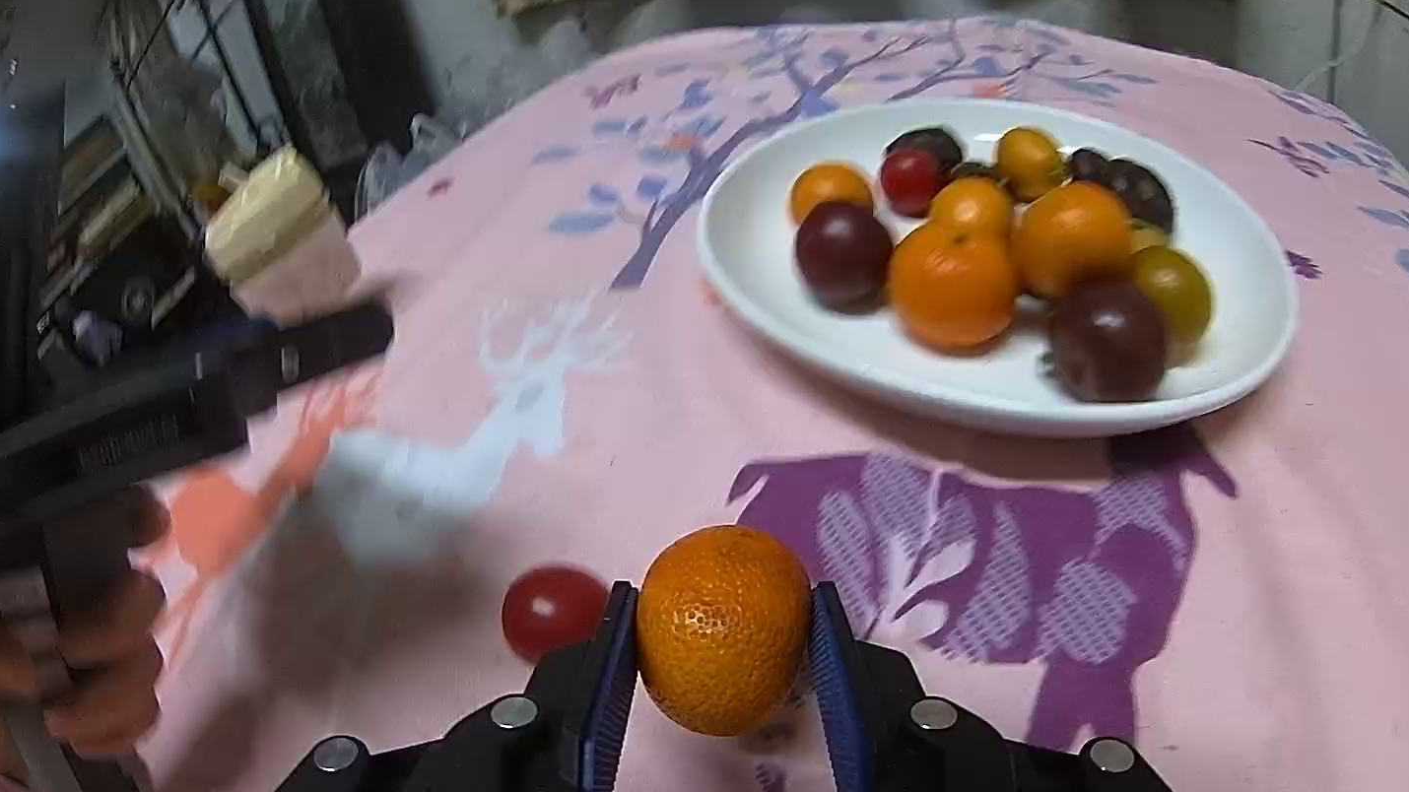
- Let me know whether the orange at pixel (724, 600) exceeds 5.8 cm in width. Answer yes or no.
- No.
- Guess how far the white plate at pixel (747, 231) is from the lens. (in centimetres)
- Approximately 25 cm.
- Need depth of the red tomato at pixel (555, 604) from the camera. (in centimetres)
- Approximately 14 cm.
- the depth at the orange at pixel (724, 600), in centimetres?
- Approximately 10 cm.
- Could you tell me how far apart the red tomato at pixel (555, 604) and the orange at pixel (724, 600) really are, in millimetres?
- Approximately 59 mm.
